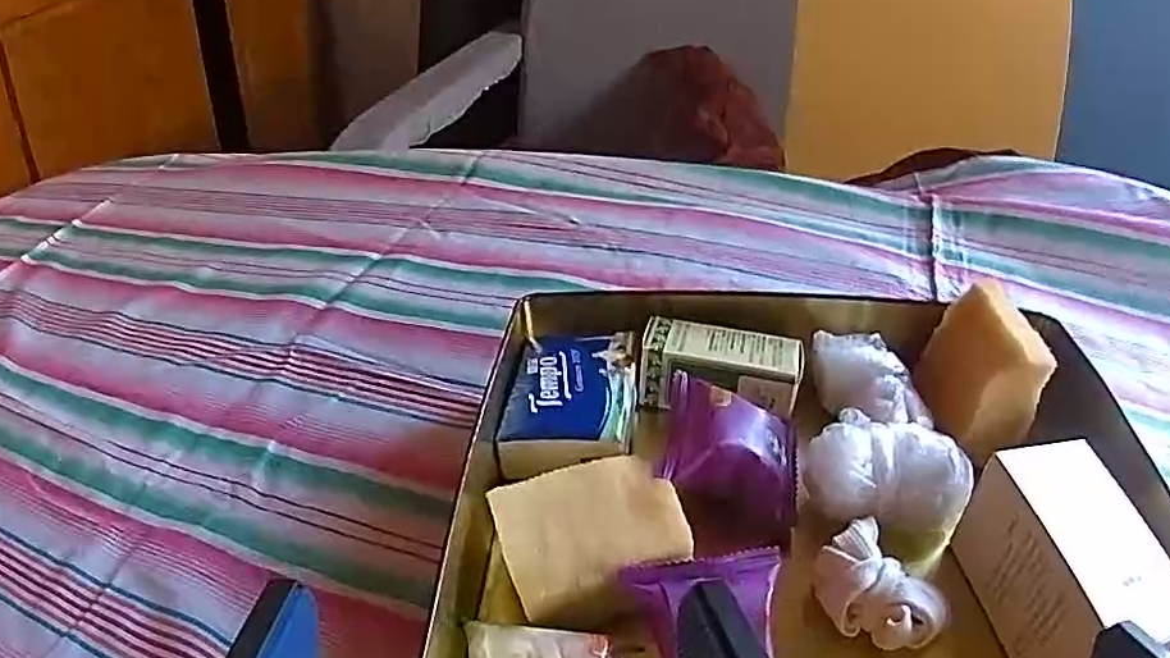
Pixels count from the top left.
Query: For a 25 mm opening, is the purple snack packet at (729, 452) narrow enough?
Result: no
